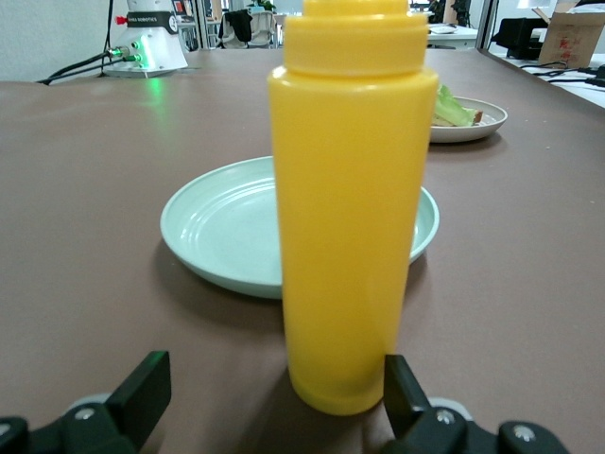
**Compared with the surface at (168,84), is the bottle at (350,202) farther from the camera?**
no

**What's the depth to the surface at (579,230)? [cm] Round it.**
about 28 cm

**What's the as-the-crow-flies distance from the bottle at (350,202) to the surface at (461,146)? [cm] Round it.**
about 40 cm

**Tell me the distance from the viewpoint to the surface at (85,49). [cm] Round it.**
about 116 cm

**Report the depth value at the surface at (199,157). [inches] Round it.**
about 17 in

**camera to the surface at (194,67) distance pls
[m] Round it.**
about 1.08 m

